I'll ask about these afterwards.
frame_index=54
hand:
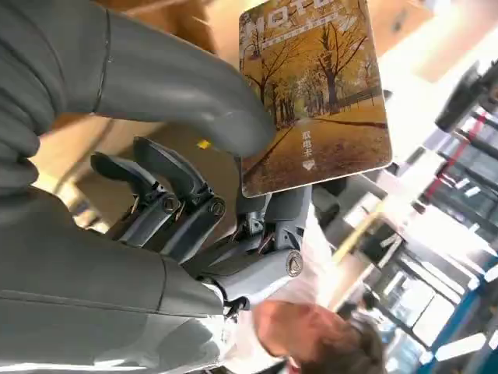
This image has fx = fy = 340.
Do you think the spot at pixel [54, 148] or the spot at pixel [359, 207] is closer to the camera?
The spot at pixel [54, 148], by the look of it.

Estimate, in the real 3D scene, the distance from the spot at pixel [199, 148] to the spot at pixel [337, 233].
Close to 257.1 cm.

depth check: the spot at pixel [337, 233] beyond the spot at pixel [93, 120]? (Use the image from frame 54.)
yep

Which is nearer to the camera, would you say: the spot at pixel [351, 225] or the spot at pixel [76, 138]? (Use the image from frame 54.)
The spot at pixel [76, 138] is closest.

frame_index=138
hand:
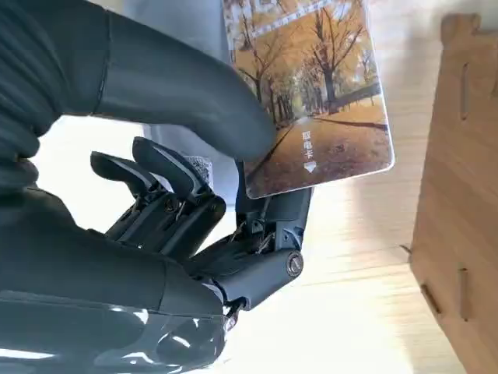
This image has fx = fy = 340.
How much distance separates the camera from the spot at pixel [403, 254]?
23.0 cm, roughly.

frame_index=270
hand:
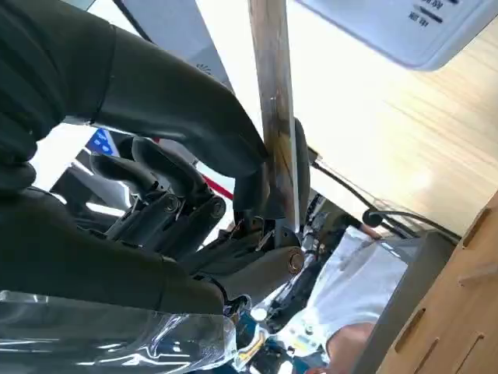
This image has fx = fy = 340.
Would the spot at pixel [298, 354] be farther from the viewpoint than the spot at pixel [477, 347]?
yep

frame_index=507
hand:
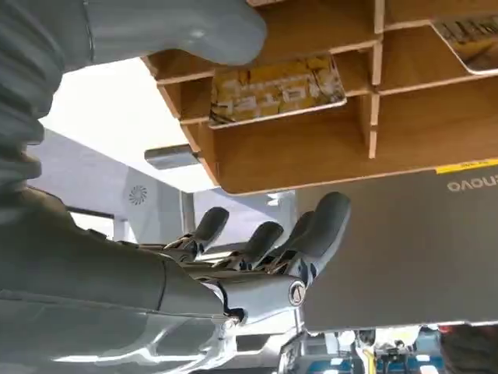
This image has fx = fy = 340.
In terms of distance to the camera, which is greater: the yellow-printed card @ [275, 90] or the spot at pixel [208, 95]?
The spot at pixel [208, 95] is farther.

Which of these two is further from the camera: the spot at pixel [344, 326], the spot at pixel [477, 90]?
The spot at pixel [344, 326] sits farther back.

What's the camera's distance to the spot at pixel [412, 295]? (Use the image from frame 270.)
About 31.0 cm from the camera.

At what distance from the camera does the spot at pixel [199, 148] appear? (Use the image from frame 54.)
43.4 cm.

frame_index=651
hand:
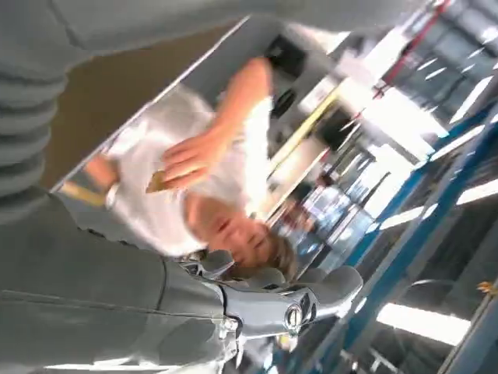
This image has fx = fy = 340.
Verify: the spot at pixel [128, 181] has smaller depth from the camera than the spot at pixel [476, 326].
yep

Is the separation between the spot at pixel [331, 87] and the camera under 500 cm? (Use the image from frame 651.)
yep

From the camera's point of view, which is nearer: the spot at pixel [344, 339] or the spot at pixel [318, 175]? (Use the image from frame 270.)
Closer: the spot at pixel [318, 175]

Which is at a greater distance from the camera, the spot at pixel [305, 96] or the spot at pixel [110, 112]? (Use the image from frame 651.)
The spot at pixel [305, 96] is deeper.

